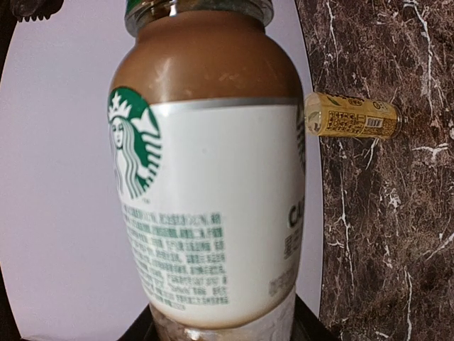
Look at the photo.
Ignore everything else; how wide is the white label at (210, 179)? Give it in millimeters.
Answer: 38 mm wide.
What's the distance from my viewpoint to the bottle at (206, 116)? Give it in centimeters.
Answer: 3.7 cm from the camera.
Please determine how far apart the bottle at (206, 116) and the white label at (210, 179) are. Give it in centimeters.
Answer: Approximately 1.0 cm.
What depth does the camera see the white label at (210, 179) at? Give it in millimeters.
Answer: Depth: 39 mm.
